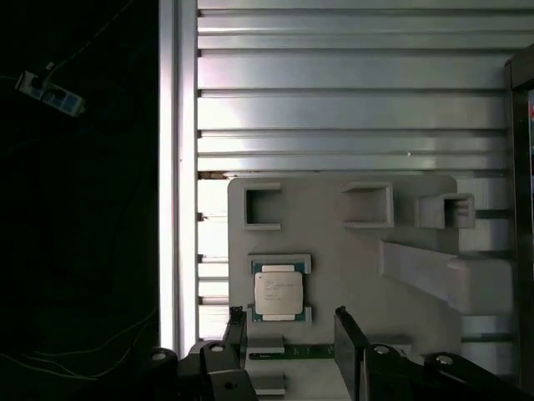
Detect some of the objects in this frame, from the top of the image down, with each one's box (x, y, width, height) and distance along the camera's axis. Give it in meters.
white power strip: [15, 71, 70, 46]; 1.115 m
silver CPU processor: [254, 266, 50, 55]; 0.294 m
green RAM stick: [249, 344, 85, 16]; 0.293 m

